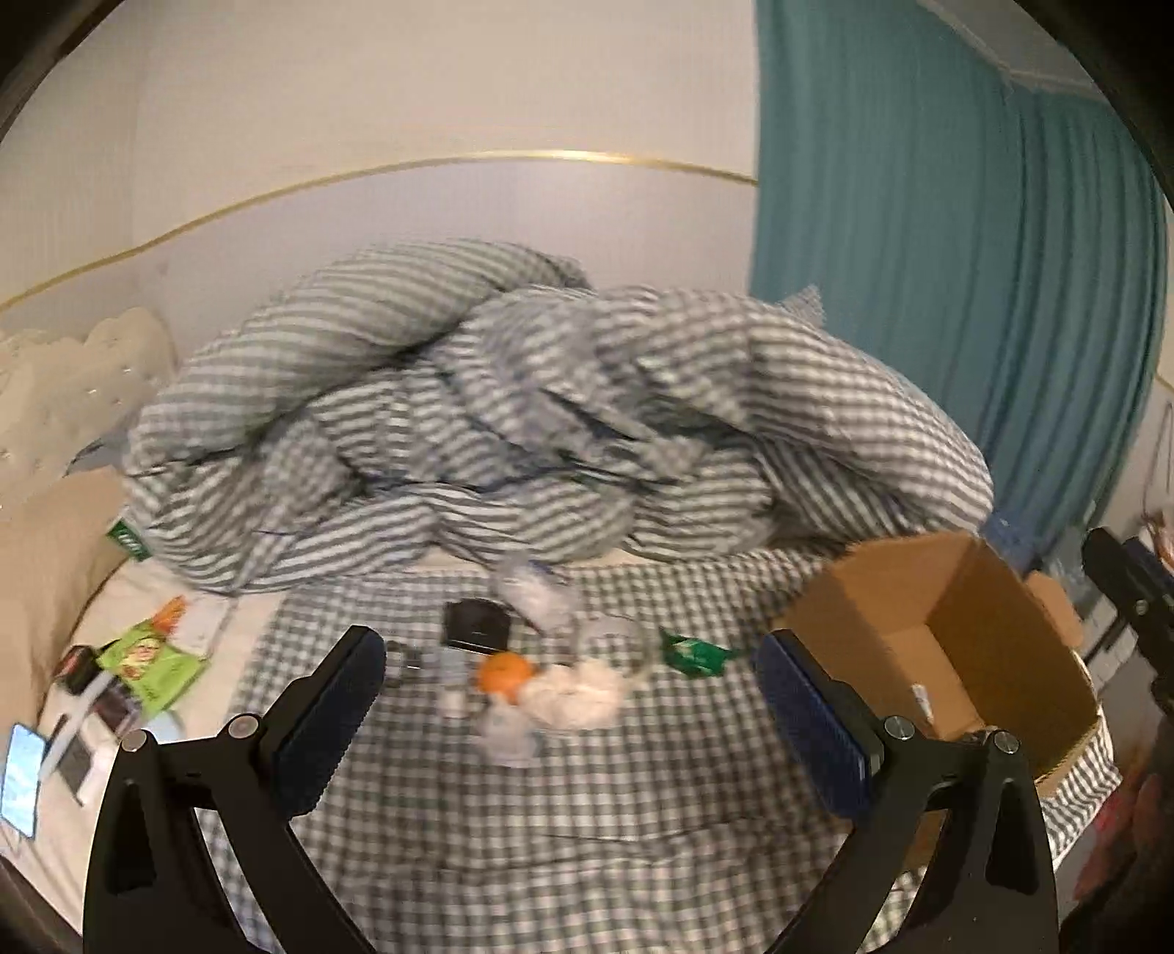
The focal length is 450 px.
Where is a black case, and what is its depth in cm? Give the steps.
Position in the image: (477, 623)
Edge pixels: (443, 620), (510, 631)
Size in the image = sqrt((510 - 443)^2 + (631 - 620)^2) = 68 px
Real size: about 7.0 cm
Depth = focal length * real size / size in the image = 450 * 7.0 / 68 = 46.3 cm
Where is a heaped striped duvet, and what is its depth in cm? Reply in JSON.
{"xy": [529, 426], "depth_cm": 45.9}
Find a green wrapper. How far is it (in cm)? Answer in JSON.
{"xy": [694, 652], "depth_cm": 42.5}
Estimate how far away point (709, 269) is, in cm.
119.2
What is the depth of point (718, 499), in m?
0.533
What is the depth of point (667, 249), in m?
1.151
